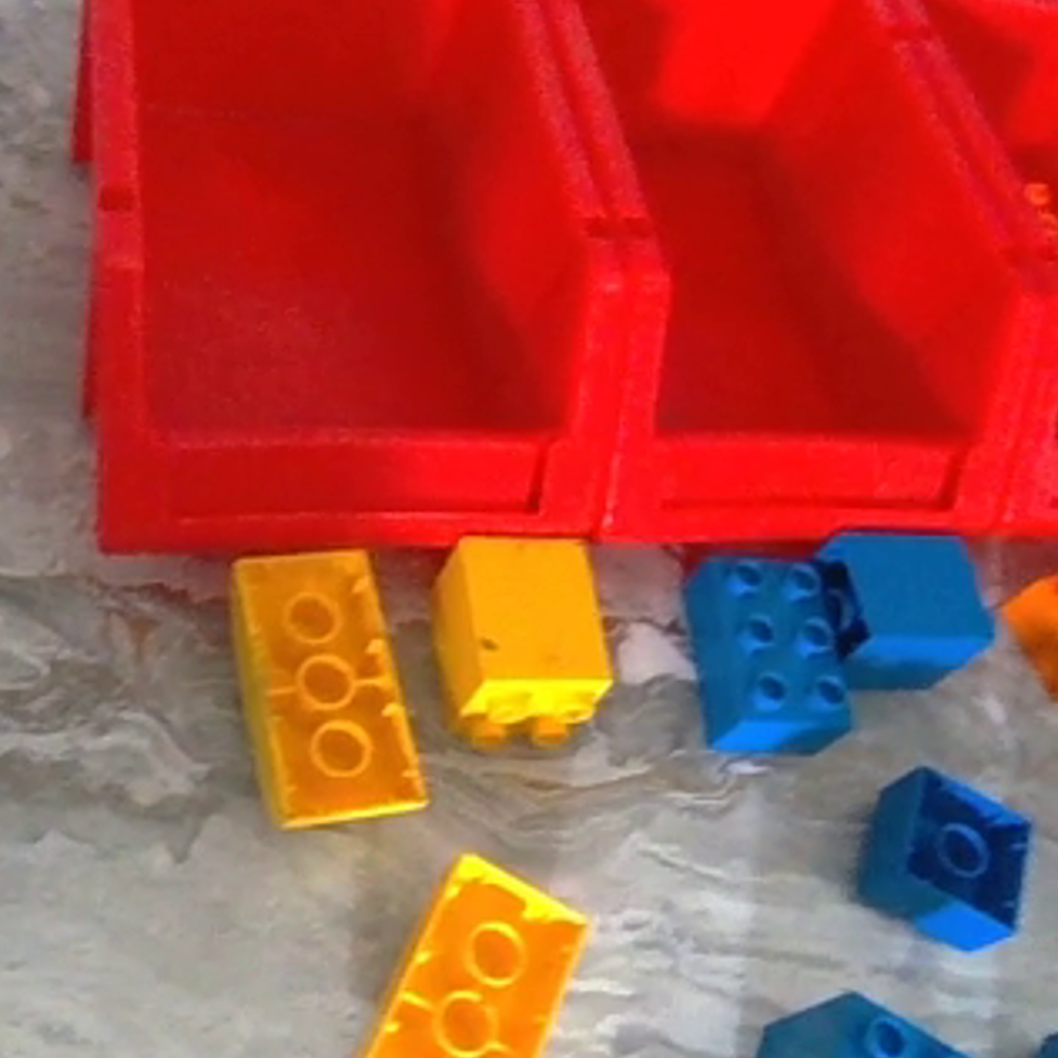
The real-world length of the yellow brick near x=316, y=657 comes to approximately 6.3cm.
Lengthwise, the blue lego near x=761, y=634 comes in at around 5.0cm.
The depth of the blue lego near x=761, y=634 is 33.5cm.
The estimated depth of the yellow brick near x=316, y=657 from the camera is 29.9cm.
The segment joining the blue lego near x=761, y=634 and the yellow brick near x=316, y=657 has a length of 11.7cm.
